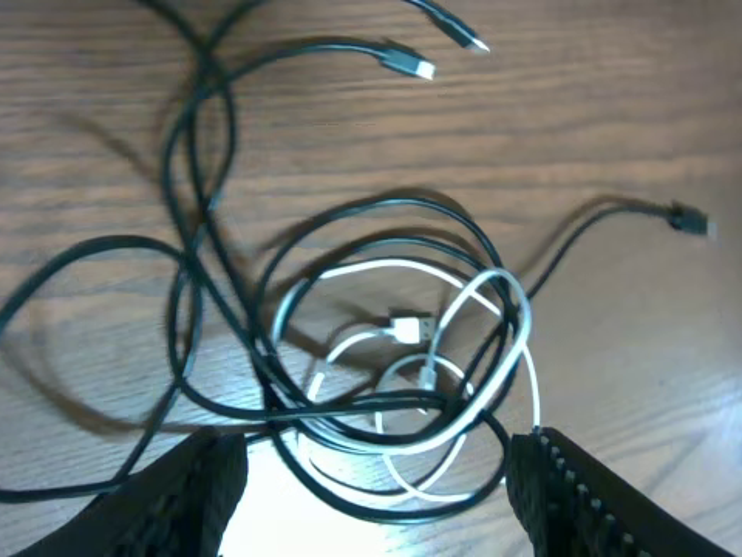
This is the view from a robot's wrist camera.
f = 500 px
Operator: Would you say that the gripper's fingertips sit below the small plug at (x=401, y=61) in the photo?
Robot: yes
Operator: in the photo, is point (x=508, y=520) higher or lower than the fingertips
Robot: lower
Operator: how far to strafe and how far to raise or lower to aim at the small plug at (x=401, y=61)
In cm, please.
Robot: right: 1.2 centimeters, up: 5.9 centimeters
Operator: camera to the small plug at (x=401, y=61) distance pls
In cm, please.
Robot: roughly 26.1 centimeters
